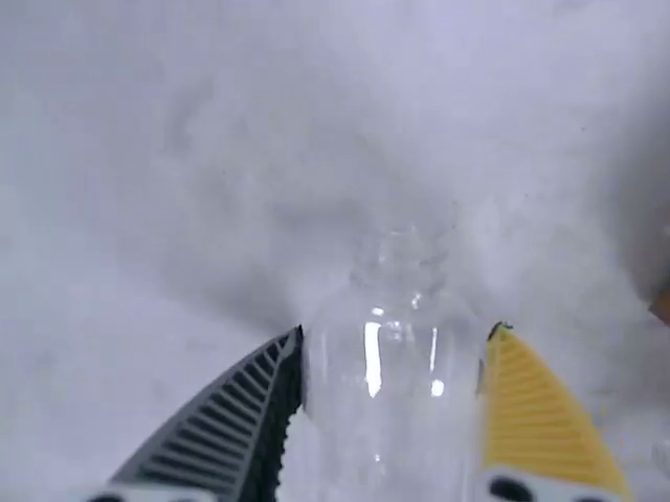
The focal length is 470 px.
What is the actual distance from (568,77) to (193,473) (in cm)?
12.2

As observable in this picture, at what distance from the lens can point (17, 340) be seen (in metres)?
0.131

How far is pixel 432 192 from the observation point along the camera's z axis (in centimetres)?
12.6

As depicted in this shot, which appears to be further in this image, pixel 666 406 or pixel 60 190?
pixel 666 406

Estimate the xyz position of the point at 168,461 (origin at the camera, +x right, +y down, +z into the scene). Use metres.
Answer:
(-0.029, 0.036, 0.081)

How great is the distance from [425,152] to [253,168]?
0.045 m

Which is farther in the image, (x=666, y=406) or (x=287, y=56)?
(x=666, y=406)

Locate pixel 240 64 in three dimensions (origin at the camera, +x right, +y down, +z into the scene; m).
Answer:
(-0.023, -0.045, 0.113)

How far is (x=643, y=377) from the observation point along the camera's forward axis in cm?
15.1

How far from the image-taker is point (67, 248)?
0.407 feet

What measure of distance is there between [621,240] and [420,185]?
2.40 inches

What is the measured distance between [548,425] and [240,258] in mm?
83

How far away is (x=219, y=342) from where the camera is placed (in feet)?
0.446

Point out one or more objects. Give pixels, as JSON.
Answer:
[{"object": "clear bottle", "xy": [393, 366]}]

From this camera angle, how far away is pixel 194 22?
4.30 inches

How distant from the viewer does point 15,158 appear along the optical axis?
0.116m

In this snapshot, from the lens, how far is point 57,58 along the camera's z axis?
0.359ft
